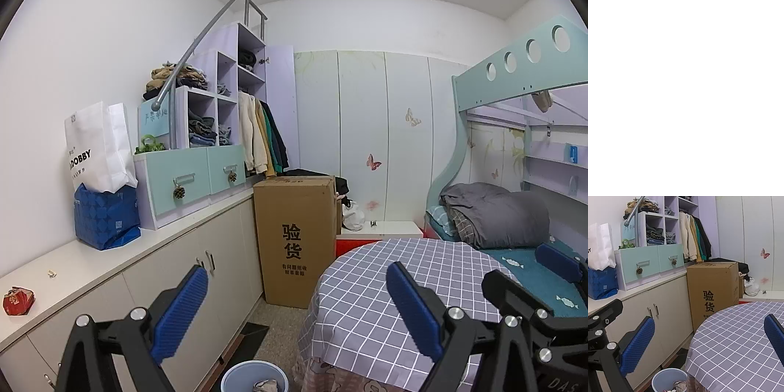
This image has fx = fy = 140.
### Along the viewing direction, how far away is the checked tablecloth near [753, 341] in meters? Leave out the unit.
0.40

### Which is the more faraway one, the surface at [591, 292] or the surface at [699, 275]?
surface at [699, 275]

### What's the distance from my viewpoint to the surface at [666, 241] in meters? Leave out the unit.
1.26

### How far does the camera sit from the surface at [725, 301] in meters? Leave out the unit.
1.22

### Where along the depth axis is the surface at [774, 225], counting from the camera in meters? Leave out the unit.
1.27

